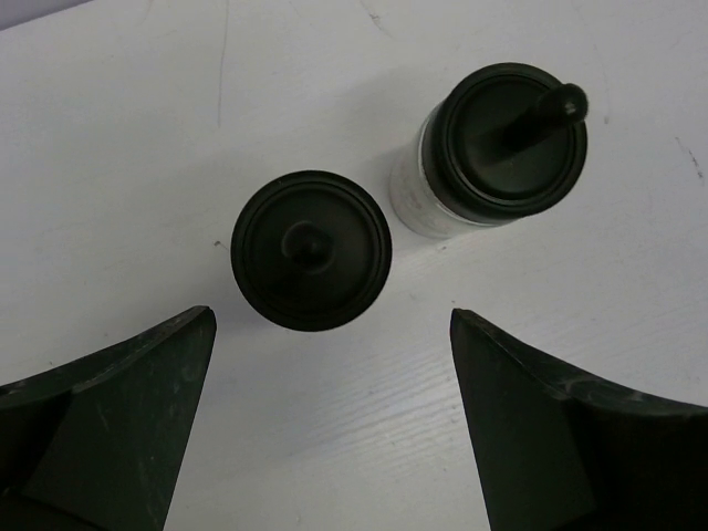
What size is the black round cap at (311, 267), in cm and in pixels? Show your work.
True size ≈ 6.1 cm
Endpoints: (311, 170), (311, 331)
Size in pixels = 331 − 170 = 161 px
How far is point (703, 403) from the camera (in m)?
0.288
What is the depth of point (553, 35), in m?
0.283
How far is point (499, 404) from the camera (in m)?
0.102
